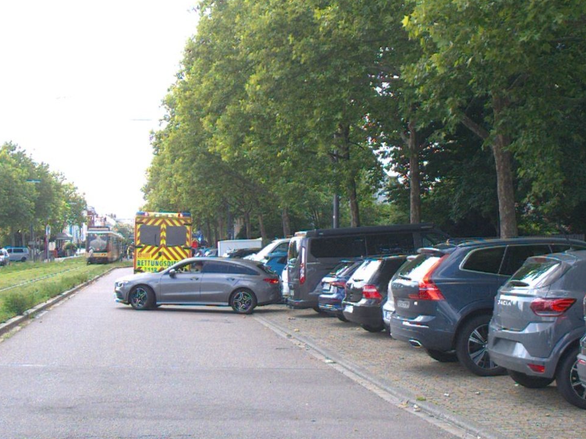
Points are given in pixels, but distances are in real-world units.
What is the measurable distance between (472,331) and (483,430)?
11.9 feet

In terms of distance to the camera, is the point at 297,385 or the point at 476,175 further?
the point at 476,175

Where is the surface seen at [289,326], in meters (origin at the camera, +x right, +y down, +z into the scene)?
(-0.08, 2.19, 20.80)

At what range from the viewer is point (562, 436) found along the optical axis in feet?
27.5

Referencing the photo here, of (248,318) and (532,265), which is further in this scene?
(248,318)

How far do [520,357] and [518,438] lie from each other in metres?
1.86

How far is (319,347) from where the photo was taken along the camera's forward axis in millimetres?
16202

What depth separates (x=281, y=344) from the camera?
17.3 meters

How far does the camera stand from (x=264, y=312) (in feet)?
85.3

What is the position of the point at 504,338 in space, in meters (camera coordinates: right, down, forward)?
(2.27, 1.22, 10.57)

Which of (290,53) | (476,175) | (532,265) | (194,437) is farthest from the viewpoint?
(476,175)

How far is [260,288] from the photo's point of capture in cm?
2603

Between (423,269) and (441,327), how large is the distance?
0.74 meters

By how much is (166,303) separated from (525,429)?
18.3 m

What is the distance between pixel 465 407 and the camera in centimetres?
1001

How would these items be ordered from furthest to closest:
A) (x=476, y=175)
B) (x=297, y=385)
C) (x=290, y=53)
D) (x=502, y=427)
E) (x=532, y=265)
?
(x=476, y=175) → (x=290, y=53) → (x=297, y=385) → (x=532, y=265) → (x=502, y=427)

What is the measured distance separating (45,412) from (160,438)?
1796mm

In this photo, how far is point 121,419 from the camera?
9.09 metres

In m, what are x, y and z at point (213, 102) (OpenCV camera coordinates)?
(-2.40, -3.36, 29.53)

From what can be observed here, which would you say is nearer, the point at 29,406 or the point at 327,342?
the point at 29,406

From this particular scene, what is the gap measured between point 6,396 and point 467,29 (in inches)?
305

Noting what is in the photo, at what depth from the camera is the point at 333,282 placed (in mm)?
21000

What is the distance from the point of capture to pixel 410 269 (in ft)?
41.0
